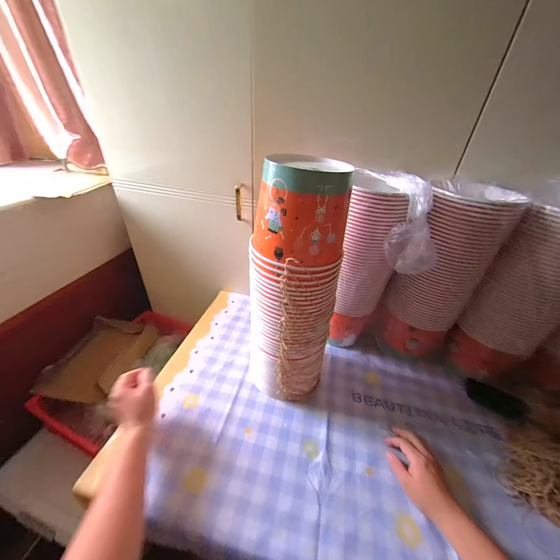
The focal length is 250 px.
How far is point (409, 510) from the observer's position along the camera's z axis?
412mm

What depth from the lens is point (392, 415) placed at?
559mm

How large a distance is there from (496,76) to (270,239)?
50.6 centimetres

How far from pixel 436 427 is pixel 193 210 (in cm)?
94.3

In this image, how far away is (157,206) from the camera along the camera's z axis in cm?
86.1

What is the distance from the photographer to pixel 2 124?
1.05 meters

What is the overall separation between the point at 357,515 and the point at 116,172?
1.02 metres

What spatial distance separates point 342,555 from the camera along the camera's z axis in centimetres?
36.0

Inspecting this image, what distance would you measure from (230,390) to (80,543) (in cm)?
31.3

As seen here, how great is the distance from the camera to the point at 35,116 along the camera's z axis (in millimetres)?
928

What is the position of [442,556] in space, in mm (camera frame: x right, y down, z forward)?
(244, 414, 370)

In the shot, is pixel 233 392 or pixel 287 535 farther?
pixel 233 392

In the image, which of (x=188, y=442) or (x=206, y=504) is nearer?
(x=206, y=504)

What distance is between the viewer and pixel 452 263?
534mm

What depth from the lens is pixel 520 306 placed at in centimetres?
55.7

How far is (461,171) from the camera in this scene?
0.53 m

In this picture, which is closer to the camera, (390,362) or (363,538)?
(363,538)

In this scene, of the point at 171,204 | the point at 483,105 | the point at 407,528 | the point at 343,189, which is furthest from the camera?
the point at 171,204

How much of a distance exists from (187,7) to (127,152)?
0.38 metres

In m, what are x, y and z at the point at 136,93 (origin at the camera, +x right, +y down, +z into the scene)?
(-0.372, -0.484, 0.640)

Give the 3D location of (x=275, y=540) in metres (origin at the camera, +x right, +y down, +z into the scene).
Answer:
(-0.007, 0.395, 0.374)

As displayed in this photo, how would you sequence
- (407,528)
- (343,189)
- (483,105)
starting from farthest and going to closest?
(483,105) → (407,528) → (343,189)

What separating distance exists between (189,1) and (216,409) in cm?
86.5
